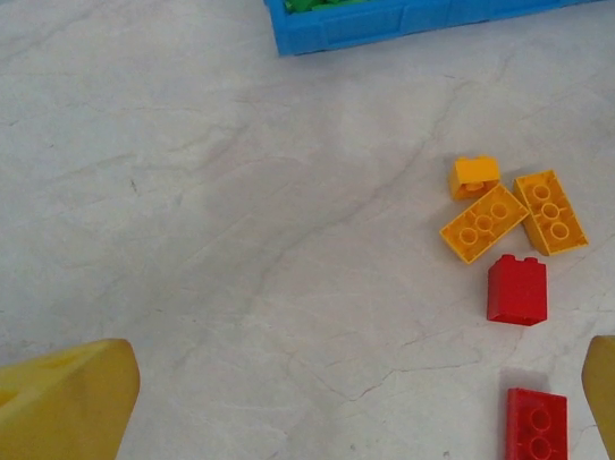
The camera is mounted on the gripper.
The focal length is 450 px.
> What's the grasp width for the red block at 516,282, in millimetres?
38 mm.
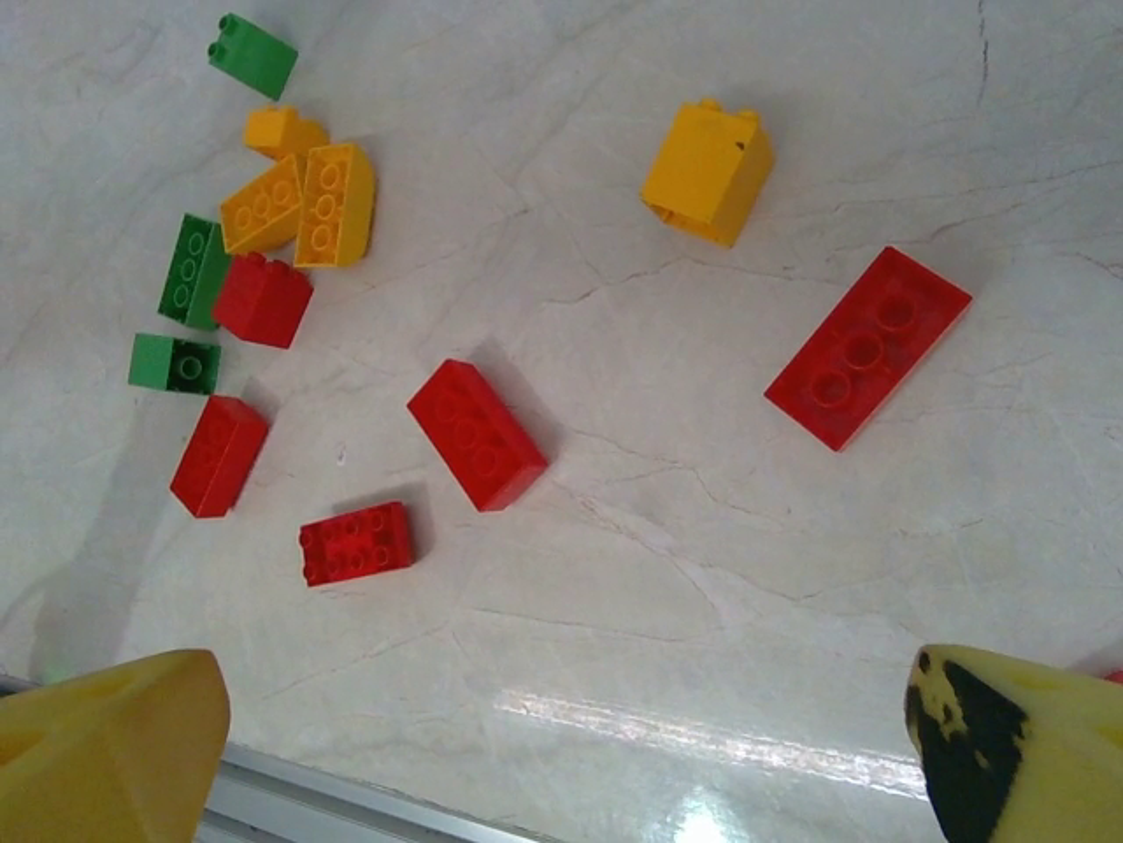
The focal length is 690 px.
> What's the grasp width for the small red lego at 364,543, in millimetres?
30 mm.
